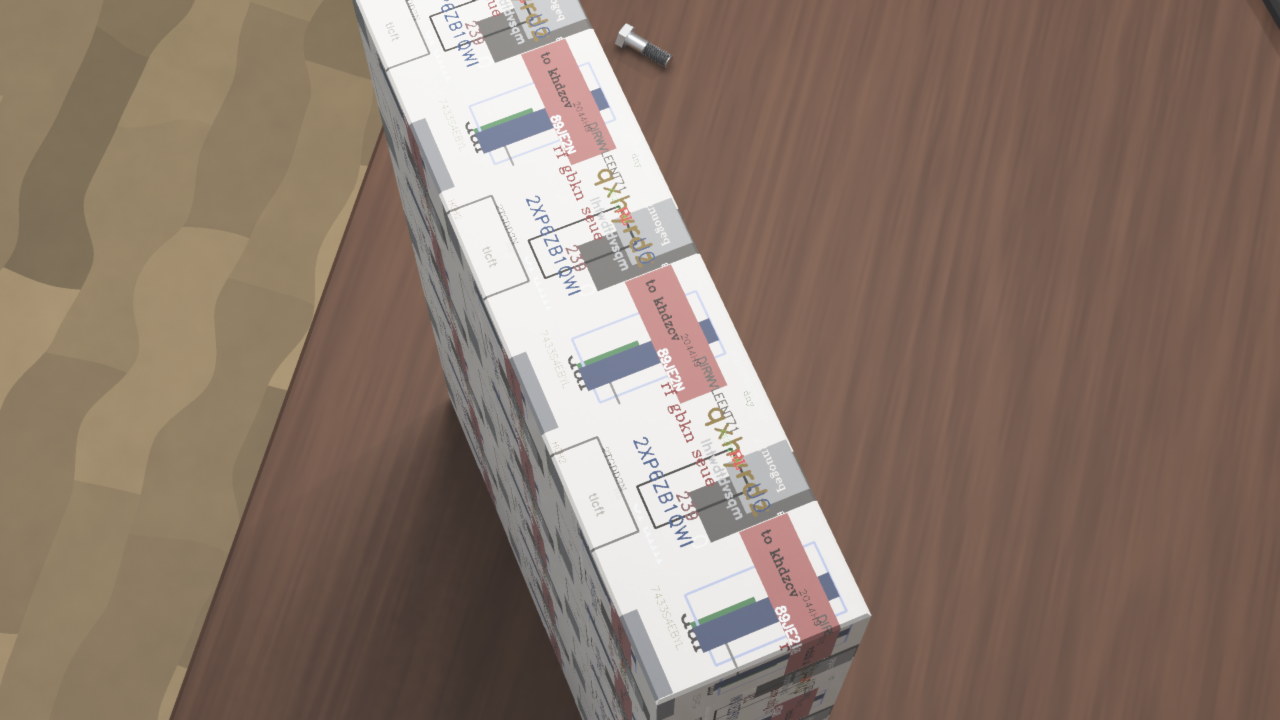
the spot at pixel (718, 386) observed depth	46.2 cm
Euclidean distance the spot at pixel (718, 386) to the bolt @ (642, 45)	38.7 cm
d(the spot at pixel (563, 673), the spot at pixel (582, 670))	10.9 cm
